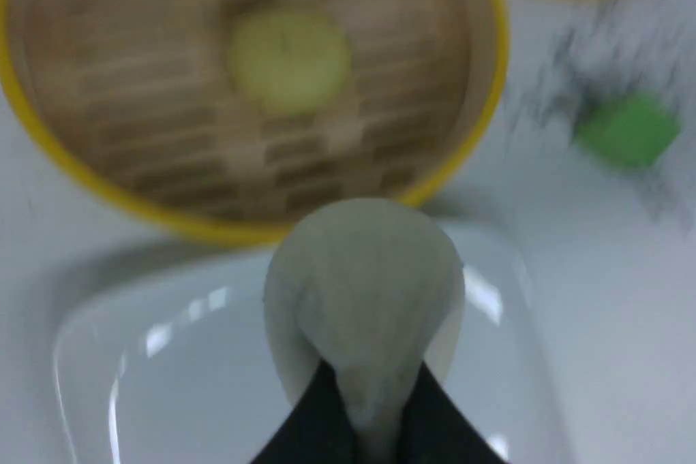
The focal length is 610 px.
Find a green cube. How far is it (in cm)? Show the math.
Pixel: (630, 129)
Endpoints: (603, 158), (654, 99)
Apparent span = √((654 − 603)² + (158 − 99)²) = 78 px
Physical span ≈ 4.1 cm
Depth = focal length × physical span / apparent span = 610 × 4.1 / 78 = 32.1 cm
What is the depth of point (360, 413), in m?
0.091
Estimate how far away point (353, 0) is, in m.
0.314
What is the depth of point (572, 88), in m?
0.370
